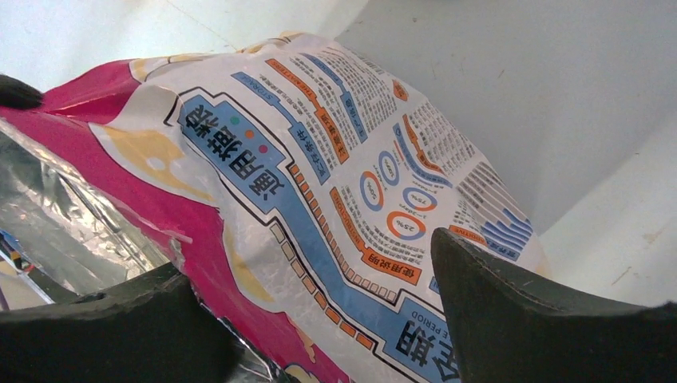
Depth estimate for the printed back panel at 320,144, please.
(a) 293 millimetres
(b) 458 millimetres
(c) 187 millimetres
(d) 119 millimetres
c
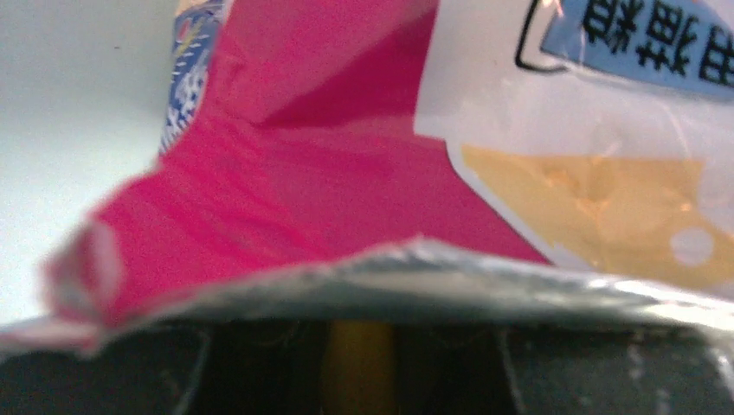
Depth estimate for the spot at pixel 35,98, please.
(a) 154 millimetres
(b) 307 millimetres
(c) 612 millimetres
a
